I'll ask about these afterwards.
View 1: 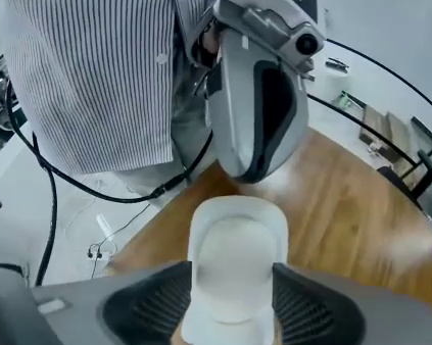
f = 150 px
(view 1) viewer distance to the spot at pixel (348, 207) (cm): 18.9
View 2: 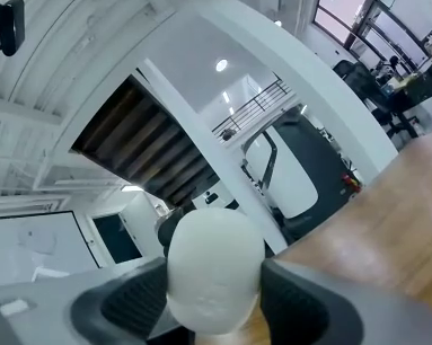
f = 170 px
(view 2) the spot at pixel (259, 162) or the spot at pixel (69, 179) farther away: spot at pixel (69, 179)
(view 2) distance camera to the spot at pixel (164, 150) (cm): 264.3
